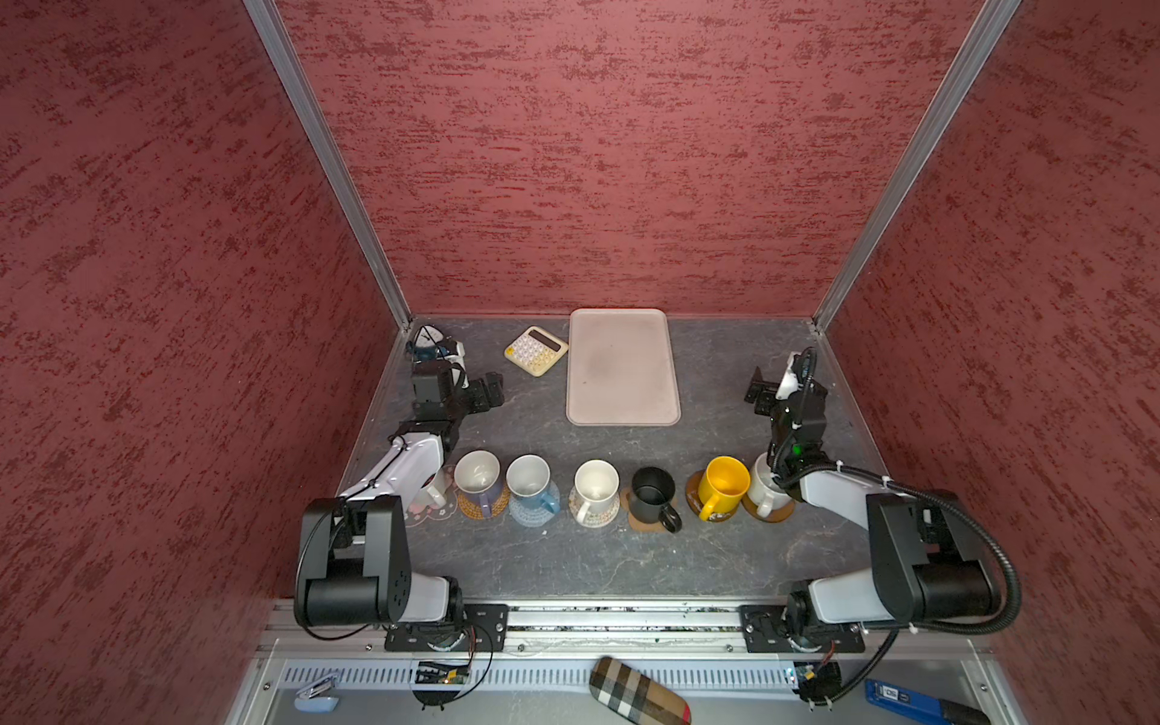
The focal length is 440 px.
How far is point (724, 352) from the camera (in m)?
1.153
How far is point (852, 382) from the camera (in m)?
1.142
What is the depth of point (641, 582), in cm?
81.3
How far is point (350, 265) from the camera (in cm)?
101.7
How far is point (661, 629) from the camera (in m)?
0.772
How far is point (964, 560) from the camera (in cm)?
45.4
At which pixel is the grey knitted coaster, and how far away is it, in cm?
(539, 516), 88.3 cm
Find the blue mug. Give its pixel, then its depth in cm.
(528, 476), 88.7 cm
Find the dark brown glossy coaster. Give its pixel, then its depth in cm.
(692, 490), 91.5 cm
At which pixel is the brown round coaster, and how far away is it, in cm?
(777, 515), 87.6 cm
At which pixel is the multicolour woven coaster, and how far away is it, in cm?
(594, 518), 87.5 cm
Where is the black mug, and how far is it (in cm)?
(652, 488), 90.1 cm
